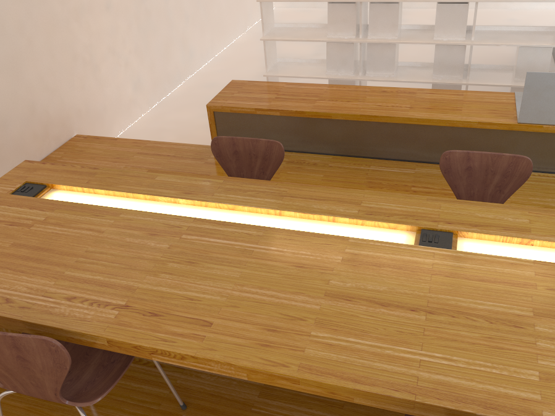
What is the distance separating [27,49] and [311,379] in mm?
3705

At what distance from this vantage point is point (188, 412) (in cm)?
185

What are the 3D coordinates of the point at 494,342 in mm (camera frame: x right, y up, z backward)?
(486, -302, -1227)

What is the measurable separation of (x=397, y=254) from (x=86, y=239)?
0.93m

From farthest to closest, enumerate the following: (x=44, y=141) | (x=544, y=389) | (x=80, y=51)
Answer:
(x=80, y=51) > (x=44, y=141) > (x=544, y=389)

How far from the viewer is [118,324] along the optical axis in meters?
1.37

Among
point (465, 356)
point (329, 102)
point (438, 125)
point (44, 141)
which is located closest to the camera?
point (465, 356)

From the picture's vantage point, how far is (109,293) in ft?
4.82

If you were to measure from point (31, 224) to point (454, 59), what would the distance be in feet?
12.4

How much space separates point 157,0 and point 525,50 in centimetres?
352

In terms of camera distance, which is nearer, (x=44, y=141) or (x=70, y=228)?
(x=70, y=228)

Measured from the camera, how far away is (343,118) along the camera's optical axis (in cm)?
376

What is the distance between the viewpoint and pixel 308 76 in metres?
4.87

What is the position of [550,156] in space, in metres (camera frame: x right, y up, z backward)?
(1.74, 0.33, -3.47)

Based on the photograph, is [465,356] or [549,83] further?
[549,83]

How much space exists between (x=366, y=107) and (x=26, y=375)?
2943mm

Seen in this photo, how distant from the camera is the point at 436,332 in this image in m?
1.26

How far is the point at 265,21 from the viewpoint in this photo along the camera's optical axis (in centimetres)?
484

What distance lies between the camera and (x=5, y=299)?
148 cm

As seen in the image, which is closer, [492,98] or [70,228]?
[70,228]

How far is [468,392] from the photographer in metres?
1.12

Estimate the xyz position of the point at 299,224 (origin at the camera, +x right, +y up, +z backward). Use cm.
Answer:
(7, -5, -170)

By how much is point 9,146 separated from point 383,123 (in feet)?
8.68
